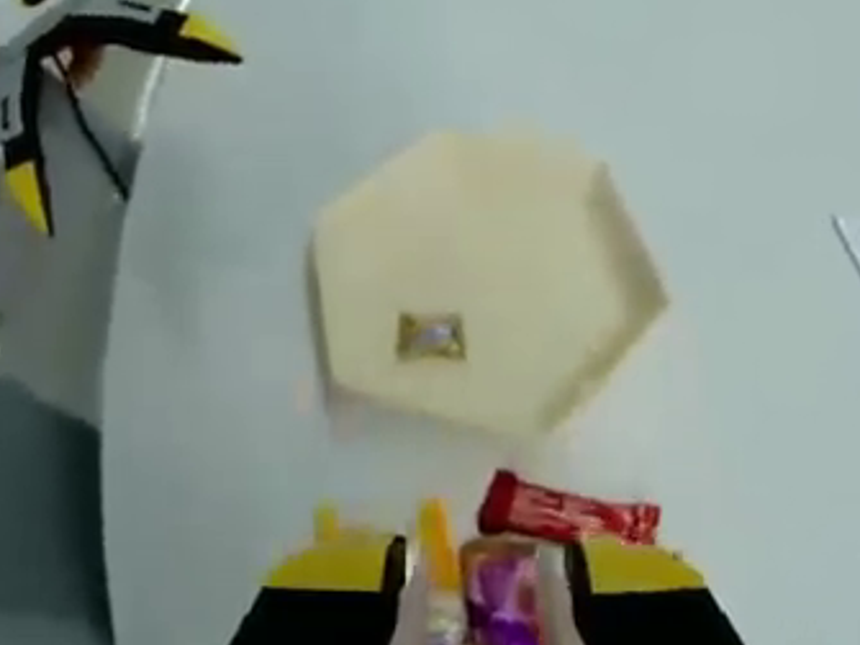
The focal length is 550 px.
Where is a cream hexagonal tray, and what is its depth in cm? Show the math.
Pixel: (486, 278)
Opposite edges: (311, 285), (663, 285)
Span in the image = 663 − 311 = 352 px
Real span ≈ 21.5 cm
Depth = focal length × real span / span in the image = 550 × 21.5 / 352 = 33.6 cm
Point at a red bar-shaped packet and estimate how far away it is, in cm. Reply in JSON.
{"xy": [571, 512], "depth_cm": 27.3}
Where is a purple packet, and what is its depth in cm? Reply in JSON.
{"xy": [504, 612], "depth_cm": 24.0}
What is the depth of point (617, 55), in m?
0.48
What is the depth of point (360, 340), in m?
0.32
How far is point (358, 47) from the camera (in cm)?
47.1
